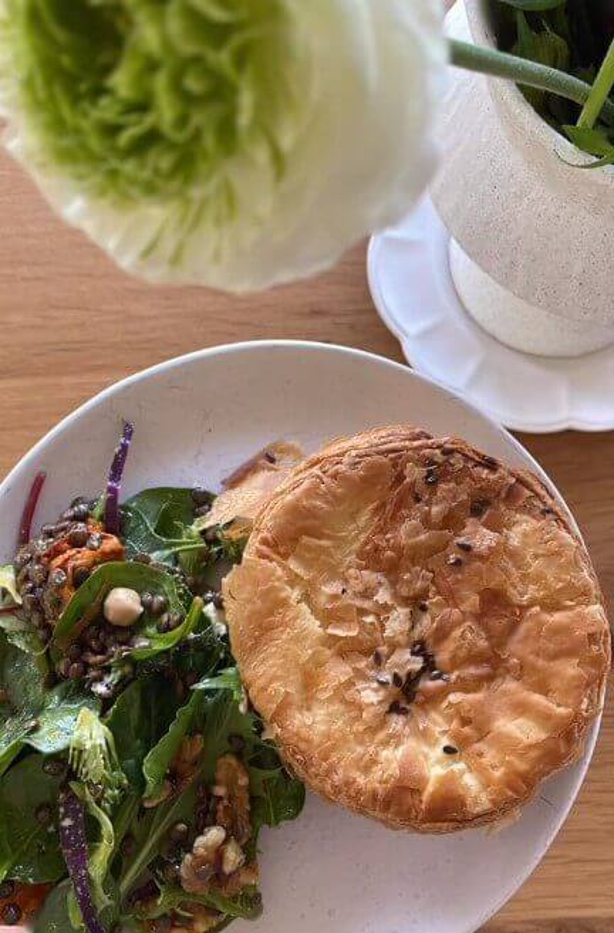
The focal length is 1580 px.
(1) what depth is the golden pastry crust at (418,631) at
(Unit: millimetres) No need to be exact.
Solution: ~505 mm
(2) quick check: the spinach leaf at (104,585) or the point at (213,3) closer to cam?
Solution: the point at (213,3)
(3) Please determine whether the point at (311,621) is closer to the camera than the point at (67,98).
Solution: no
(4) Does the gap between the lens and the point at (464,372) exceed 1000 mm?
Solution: no
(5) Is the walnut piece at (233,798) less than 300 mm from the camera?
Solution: no
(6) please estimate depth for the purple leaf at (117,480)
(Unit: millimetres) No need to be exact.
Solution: ~559 mm
